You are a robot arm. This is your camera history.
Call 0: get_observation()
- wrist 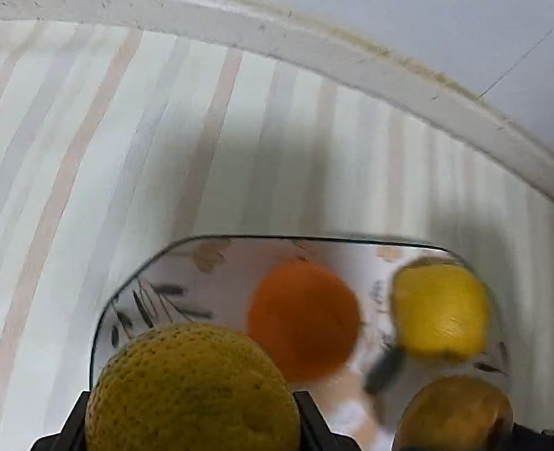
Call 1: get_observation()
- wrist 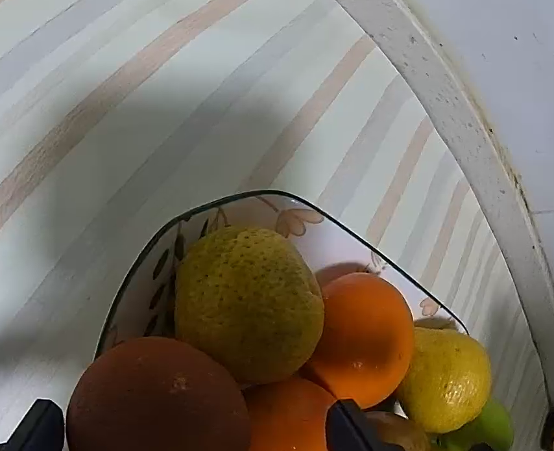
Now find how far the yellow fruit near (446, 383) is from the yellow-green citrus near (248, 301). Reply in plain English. Close to 14.4 centimetres.
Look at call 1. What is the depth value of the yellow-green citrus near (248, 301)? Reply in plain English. Estimated at 11.9 centimetres.
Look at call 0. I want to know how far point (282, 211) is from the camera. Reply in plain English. It's 26.9 centimetres away.
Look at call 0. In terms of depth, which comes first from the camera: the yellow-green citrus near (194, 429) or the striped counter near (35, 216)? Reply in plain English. the yellow-green citrus
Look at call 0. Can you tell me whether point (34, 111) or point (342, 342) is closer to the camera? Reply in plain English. That would be point (342, 342).
